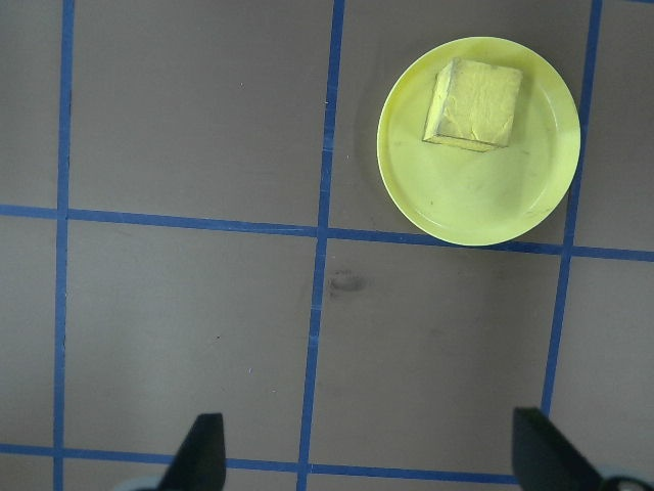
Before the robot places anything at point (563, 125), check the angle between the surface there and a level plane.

36 deg

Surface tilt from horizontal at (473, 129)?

1 deg

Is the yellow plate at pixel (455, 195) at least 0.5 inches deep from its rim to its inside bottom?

yep

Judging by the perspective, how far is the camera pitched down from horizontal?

83 deg

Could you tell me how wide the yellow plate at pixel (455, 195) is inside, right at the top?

6.9 inches

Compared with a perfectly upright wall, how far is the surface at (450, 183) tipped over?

88 deg

